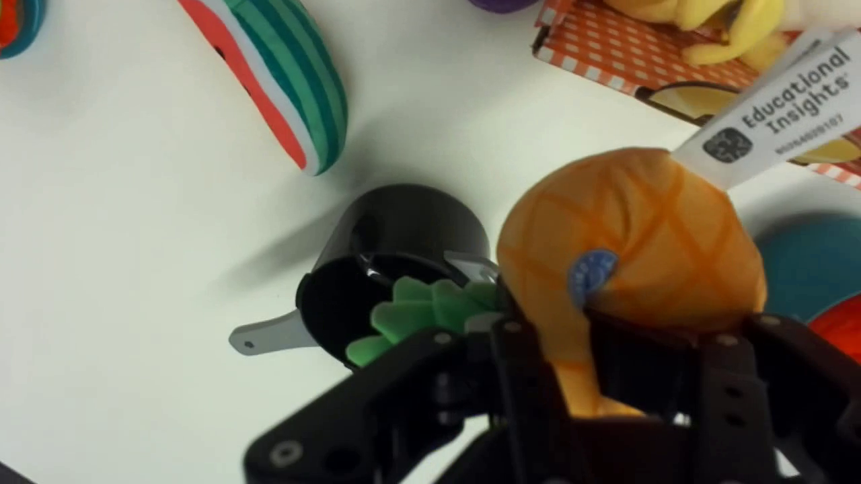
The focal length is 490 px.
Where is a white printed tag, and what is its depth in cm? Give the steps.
Pixel: (796, 109)
Opposite edges: (755, 82), (815, 148)
Size in the image = sqrt((815 - 755)^2 + (148 - 82)^2) = 89 px
Real size: about 2.1 cm
Depth = focal length * real size / size in the image = 490 * 2.1 / 89 = 11.6 cm
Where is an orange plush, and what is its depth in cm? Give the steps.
Pixel: (623, 202)
Opposite edges: (532, 322), (736, 217)
Size in the image = sqrt((736 - 532)^2 + (322 - 217)^2) = 229 px
Real size: about 6.2 cm
Depth = focal length * real size / size in the image = 490 * 6.2 / 229 = 13.3 cm
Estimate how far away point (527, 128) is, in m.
0.314
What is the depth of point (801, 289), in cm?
32.0
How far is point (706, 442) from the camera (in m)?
0.080
